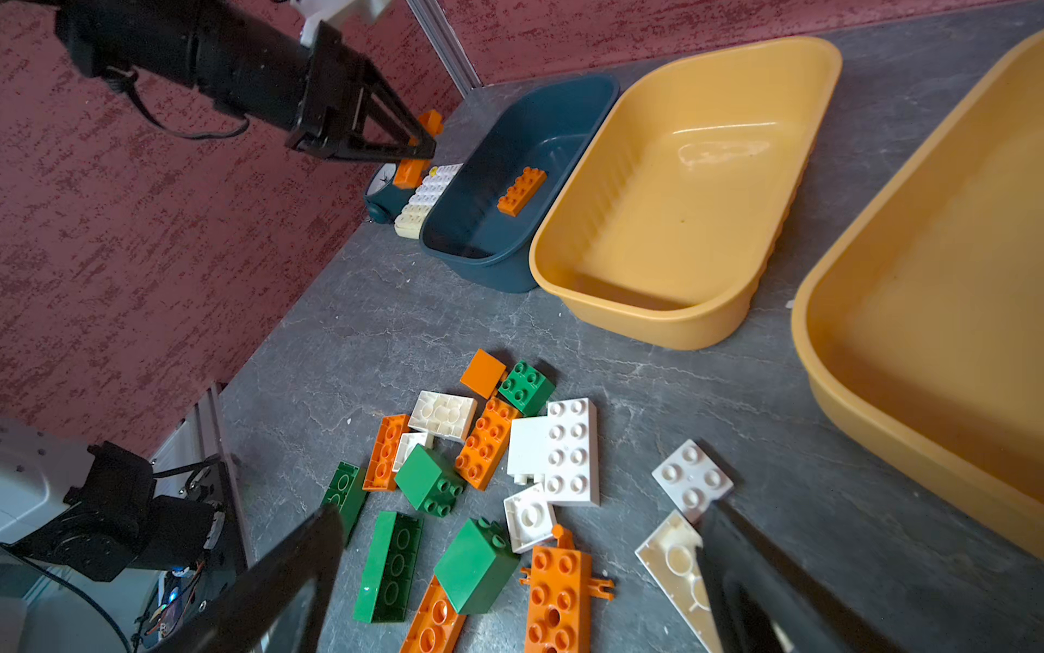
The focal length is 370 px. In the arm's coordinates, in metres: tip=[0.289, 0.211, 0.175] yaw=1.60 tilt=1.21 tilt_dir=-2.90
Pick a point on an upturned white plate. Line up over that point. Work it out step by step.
Upturned white plate: pixel (669, 559)
Going straight down, the gripper lands at: (656, 593)
Error right in the image ≈ 0.014 m
Error up in the image ≈ 0.012 m
Image right, in the arm's axes = (cos(yaw), sin(yaw)) = (cos(1.60), sin(1.60)) = (-0.029, 1.000)
Image up, in the arm's axes = (-sin(yaw), cos(yaw)) = (-1.000, -0.029)
Move = error right * image right + error up * image up = 0.014 * (-0.029, 1.000) + 0.012 * (-1.000, -0.029) = (-0.012, 0.014) m
Target = tip + move = (0.289, 0.211) + (-0.012, 0.014) = (0.277, 0.225) m
Distance to move = sqrt((-0.012)^2 + 0.014^2) = 0.018 m
Lined up to begin with (within 0.02 m)? 0.018 < 0.02, so yes
